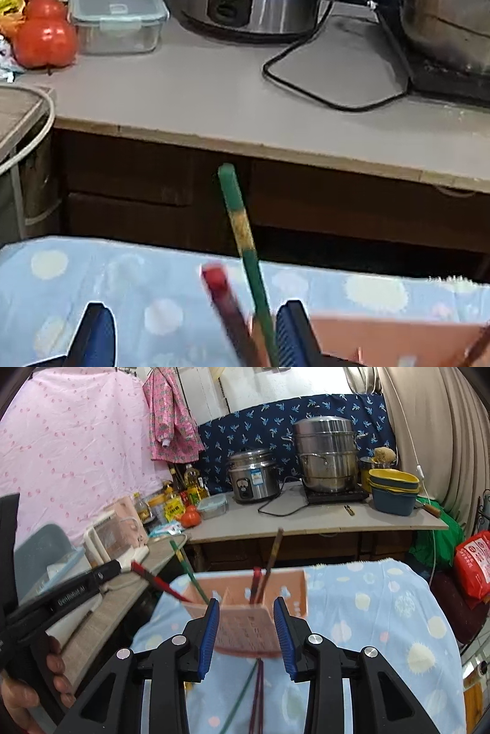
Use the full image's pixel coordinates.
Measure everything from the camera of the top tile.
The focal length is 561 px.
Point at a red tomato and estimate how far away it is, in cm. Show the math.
Location: (47, 33)
Endpoints: (11, 43), (76, 40)
Apparent size = √((76 − 11)² + (43 − 40)²) = 65 px
True size ≈ 9.2 cm
Depth = focal length × true size ÷ apparent size = 561 × 9.2 ÷ 65 = 79.4 cm
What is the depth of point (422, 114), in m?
0.749
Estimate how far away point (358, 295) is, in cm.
49.0
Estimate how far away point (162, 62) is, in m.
0.822
